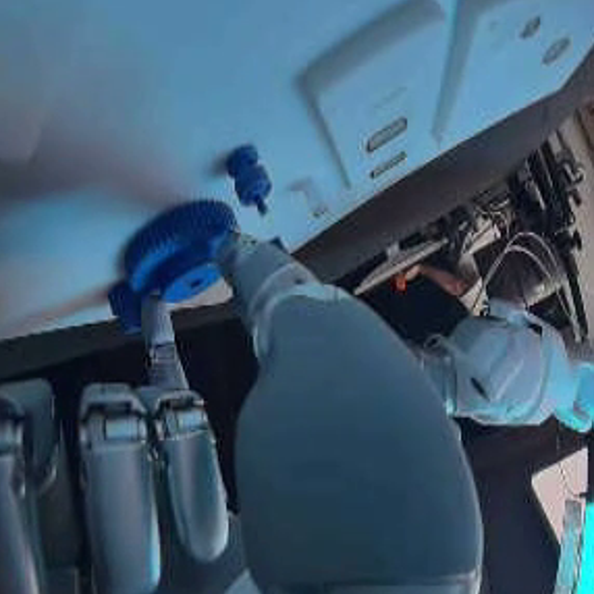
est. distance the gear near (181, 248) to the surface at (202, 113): 53 mm
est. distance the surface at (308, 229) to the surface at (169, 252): 140 mm
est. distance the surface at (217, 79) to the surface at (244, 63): 8 mm
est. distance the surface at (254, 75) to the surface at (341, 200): 144 mm
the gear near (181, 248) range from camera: 117 mm
